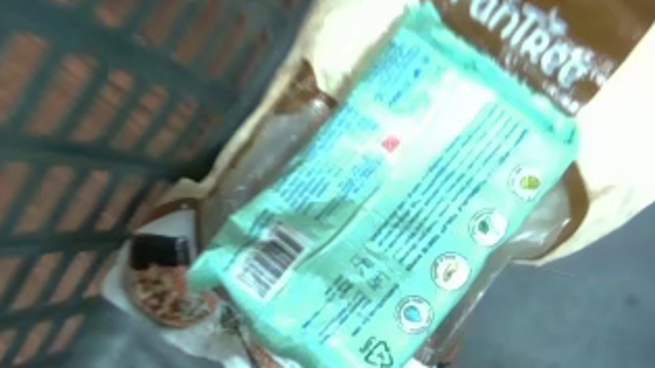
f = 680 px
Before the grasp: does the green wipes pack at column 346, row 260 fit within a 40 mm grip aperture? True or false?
False.

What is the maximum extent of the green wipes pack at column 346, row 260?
Estimated 125 mm.

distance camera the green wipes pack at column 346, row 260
Depth: 228 mm.

